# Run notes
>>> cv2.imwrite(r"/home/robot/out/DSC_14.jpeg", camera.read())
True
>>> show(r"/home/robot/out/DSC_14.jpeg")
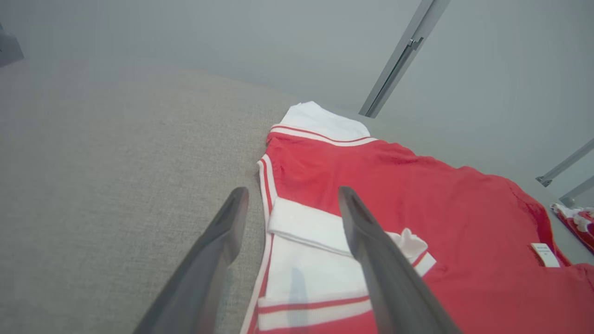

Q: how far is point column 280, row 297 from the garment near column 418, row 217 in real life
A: Somewhere around 7.2 inches.
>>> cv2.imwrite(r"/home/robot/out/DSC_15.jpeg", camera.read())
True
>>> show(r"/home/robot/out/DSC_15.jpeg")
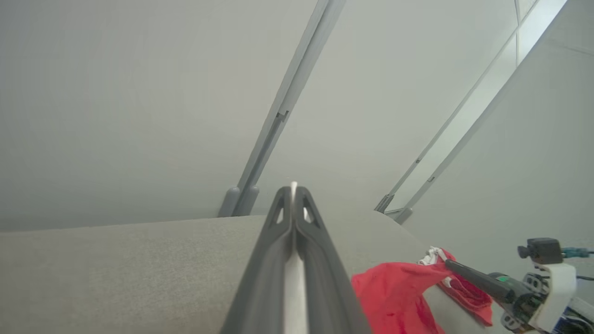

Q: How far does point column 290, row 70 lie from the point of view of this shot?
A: About 22.0 inches.
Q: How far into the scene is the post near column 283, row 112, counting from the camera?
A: The camera is 24.6 inches from the post near column 283, row 112.
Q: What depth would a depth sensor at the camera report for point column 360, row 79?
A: It's about 27.8 inches away.
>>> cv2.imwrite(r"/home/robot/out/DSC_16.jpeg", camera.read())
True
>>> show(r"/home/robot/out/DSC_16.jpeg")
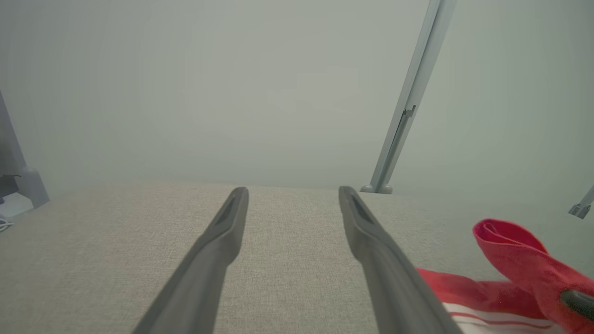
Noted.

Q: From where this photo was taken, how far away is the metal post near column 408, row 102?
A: Estimated at 25.6 inches.
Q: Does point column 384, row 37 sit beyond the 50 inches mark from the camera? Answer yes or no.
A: No.
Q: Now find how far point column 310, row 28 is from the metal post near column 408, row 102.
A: 13.6 inches
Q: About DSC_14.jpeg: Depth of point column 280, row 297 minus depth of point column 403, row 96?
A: Just about -23.3 inches.
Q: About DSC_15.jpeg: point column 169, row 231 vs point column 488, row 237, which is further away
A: Point column 488, row 237 is the more distant one.
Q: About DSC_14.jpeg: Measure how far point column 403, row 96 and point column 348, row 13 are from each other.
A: Somewhere around 12.7 inches.
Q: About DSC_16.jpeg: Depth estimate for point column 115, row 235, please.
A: Depth: 9.7 inches.
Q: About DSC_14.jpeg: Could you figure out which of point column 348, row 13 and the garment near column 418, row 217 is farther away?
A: The more distant is point column 348, row 13.
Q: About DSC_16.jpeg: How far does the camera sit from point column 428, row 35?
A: 22.6 inches from the camera.
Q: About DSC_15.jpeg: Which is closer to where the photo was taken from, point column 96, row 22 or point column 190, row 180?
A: Point column 96, row 22 is closest.
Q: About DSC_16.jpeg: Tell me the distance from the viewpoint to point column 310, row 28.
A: It's roughly 20.5 inches from the lens.
